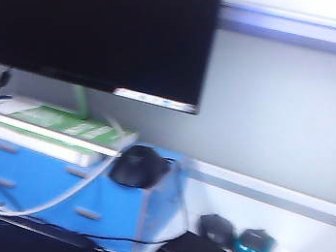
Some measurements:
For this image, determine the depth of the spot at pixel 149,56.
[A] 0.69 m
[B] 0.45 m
[A] 0.69 m
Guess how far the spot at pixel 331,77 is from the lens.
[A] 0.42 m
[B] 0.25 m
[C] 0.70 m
[C] 0.70 m
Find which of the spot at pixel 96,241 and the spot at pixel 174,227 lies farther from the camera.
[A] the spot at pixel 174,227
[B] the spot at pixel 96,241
[A] the spot at pixel 174,227
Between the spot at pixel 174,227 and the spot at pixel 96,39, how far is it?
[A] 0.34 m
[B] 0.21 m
[A] 0.34 m
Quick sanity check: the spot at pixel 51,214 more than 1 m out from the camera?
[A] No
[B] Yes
[A] No
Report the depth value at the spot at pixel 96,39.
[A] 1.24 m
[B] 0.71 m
[B] 0.71 m
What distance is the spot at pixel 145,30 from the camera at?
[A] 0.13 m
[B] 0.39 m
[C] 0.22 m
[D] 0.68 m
[D] 0.68 m
